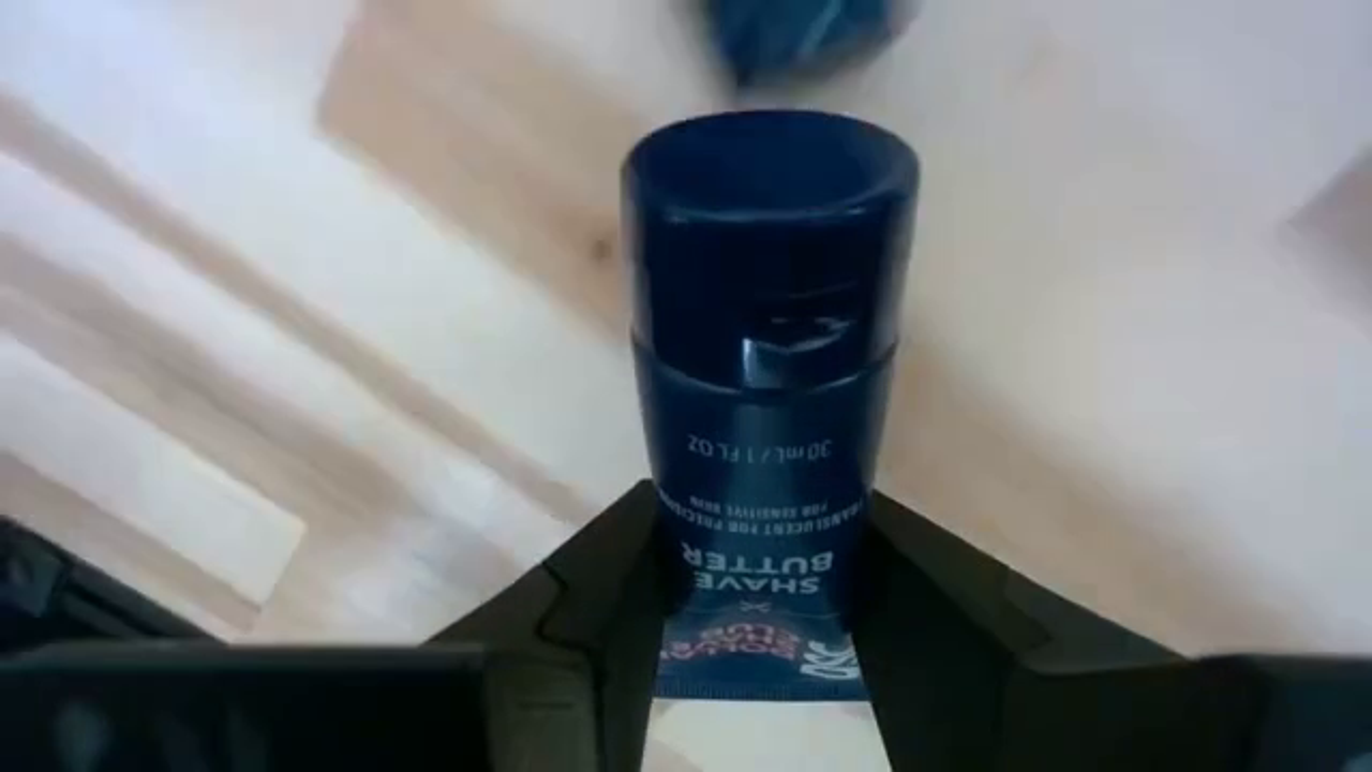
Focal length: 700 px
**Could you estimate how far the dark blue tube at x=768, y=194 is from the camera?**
It's 2.5 in away.

